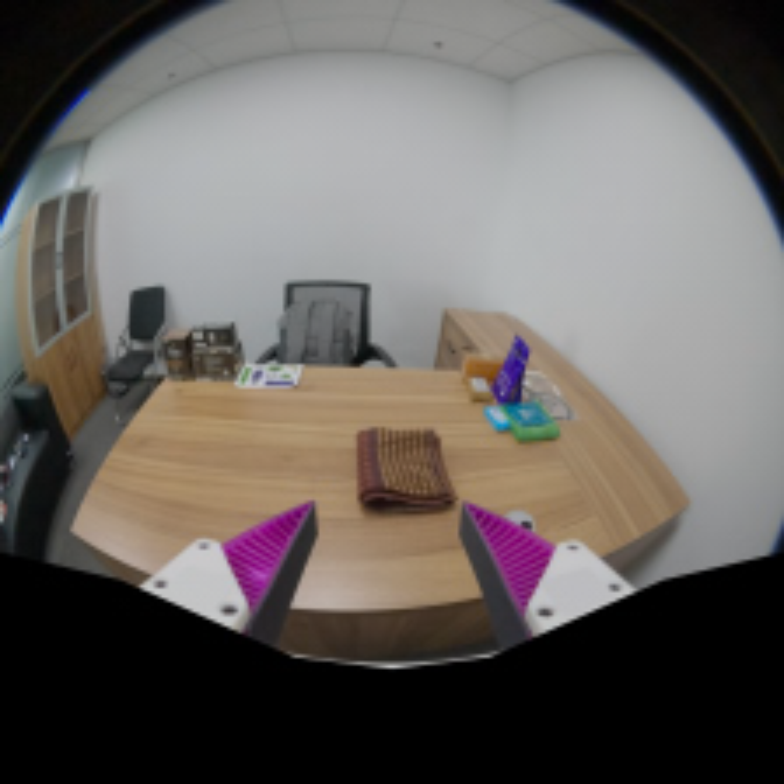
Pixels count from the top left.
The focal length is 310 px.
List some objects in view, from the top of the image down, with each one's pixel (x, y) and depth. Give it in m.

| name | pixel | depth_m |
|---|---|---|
| black office chair | [355, 299] | 1.416 |
| gray backpack | [309, 330] | 1.281 |
| brown cardboard box | [218, 337] | 0.753 |
| brown cardboard box | [180, 341] | 0.719 |
| wooden cabinet | [453, 344] | 1.510 |
| black office chair | [138, 355] | 1.586 |
| brown cardboard box | [211, 365] | 0.780 |
| brown cardboard box | [477, 369] | 0.944 |
| white paper booklet | [253, 376] | 0.858 |
| purple snack bag | [509, 379] | 0.841 |
| blue packet | [495, 414] | 0.781 |
| green plastic packet | [530, 421] | 0.751 |
| brown folded cloth | [397, 470] | 0.556 |

